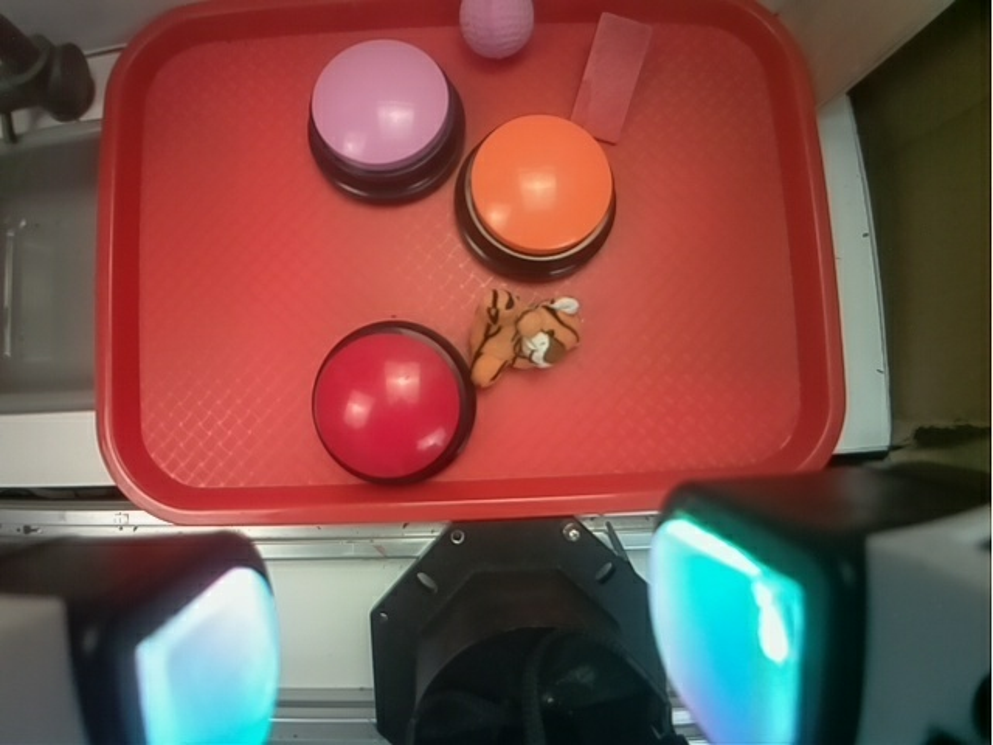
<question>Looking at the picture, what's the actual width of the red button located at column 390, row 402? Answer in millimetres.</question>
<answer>It measures about 81 mm.</answer>
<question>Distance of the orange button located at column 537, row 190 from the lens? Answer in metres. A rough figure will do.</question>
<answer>The depth is 0.25 m.</answer>
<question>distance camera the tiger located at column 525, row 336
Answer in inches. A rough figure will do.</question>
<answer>That's 10 in.</answer>
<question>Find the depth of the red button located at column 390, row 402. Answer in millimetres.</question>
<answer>243 mm, roughly.</answer>
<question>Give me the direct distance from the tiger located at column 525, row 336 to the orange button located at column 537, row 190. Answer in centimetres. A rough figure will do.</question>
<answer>They're about 7 cm apart.</answer>
